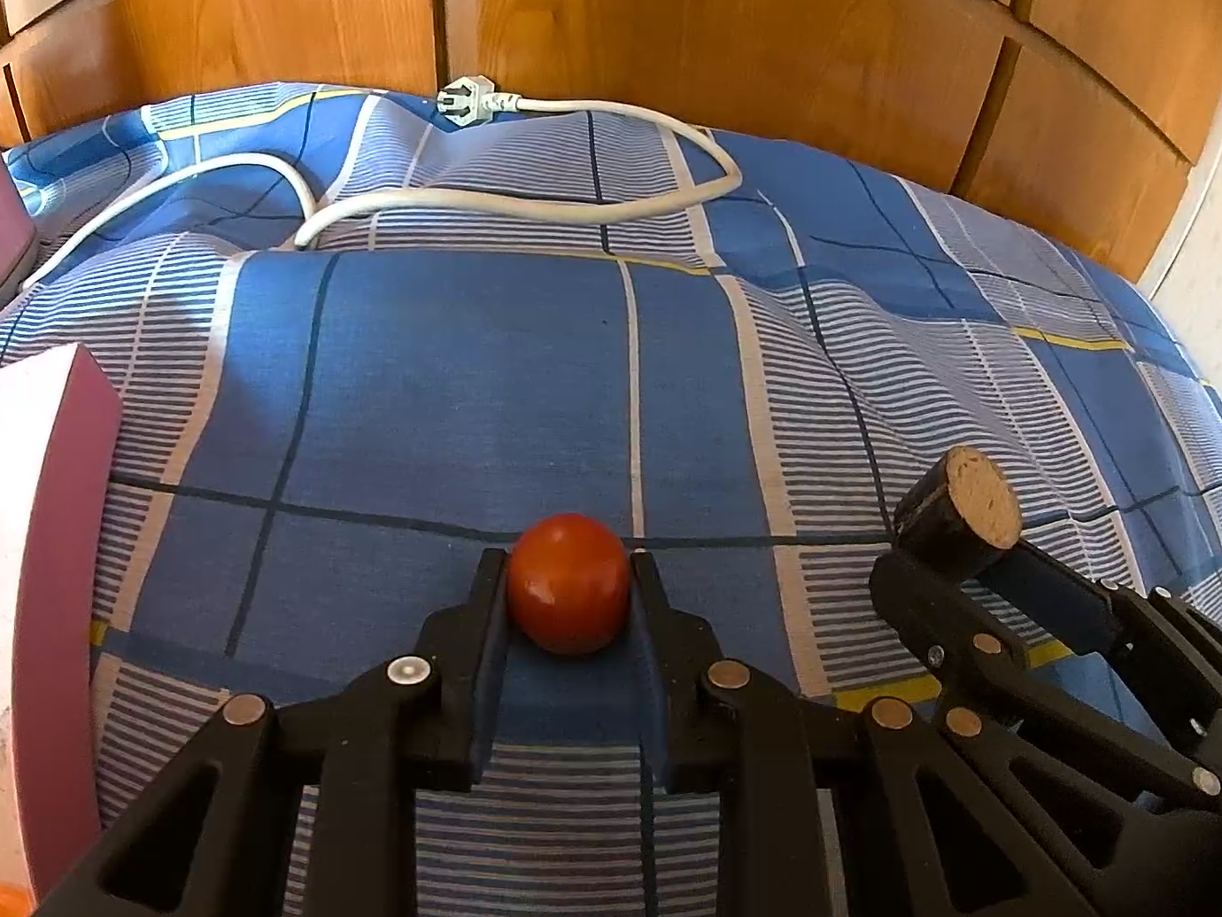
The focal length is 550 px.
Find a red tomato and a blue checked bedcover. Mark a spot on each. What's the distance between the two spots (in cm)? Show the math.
Red tomato: pixel (570, 583), depth ≈ 10.4 cm
Blue checked bedcover: pixel (436, 376), depth ≈ 15.2 cm
Offset in the image plane ≈ 5.9 cm
Depth offset = 15.2 - 10.4 = 4.8 cm
Straight-line distance = √(offset in the image plane² + depth offset²) = √(5.9² + 4.8²) = 7.6 cm
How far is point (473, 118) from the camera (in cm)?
27.7
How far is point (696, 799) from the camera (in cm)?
9.1
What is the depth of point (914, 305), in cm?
20.2
